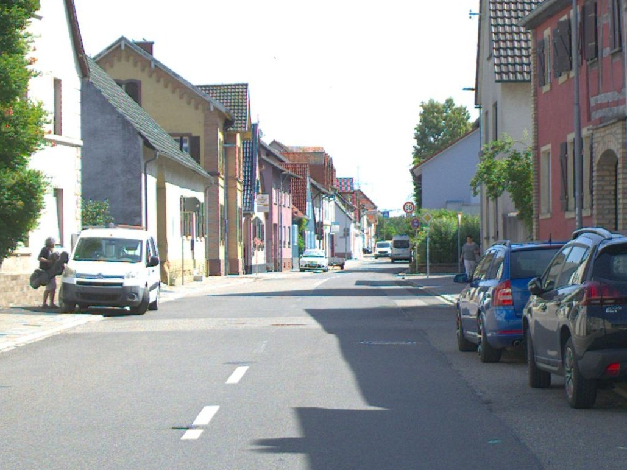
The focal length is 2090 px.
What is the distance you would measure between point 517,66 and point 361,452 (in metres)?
44.8

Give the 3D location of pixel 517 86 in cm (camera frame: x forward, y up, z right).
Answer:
(5910, 416, 576)

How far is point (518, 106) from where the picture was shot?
58.8m

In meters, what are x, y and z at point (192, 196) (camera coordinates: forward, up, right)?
(77.61, 1.40, -4.48)

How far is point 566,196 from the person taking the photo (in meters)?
46.4

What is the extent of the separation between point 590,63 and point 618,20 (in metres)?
3.53

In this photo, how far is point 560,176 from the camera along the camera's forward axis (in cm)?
4653

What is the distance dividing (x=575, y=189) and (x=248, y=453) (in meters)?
30.3

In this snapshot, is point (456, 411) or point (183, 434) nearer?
point (183, 434)

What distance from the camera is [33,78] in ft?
144

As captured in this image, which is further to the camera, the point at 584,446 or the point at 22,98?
the point at 22,98

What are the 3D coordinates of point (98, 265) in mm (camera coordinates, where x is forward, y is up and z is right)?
(42994, -614, -4430)

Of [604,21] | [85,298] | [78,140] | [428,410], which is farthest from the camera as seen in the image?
[78,140]

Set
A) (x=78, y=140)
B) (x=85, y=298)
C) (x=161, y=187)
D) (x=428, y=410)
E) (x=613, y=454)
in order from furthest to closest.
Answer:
(x=161, y=187) → (x=78, y=140) → (x=85, y=298) → (x=428, y=410) → (x=613, y=454)

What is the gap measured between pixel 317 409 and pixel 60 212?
89.3 ft

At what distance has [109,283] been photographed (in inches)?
1665

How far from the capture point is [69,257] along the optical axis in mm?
45132

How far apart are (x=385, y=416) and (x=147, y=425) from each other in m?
2.13

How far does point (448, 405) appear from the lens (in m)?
18.9

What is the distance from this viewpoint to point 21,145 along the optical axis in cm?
4385

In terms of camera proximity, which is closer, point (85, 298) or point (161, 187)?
point (85, 298)

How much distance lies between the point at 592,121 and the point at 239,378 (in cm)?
2082

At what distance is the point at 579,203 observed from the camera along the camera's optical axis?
43446 mm
